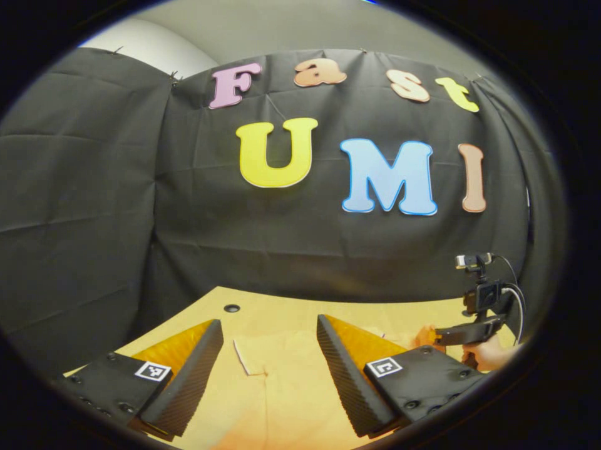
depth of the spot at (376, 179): 29 inches
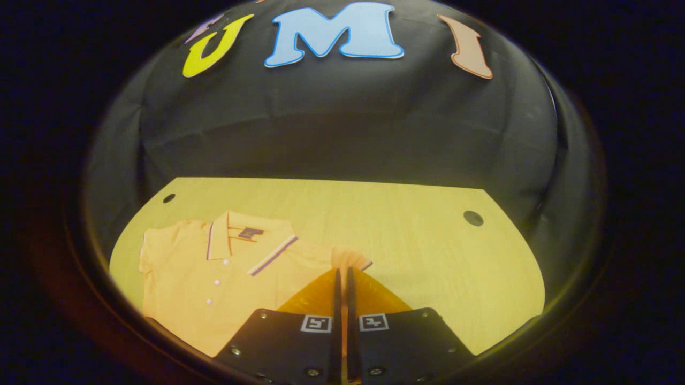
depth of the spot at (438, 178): 16 inches
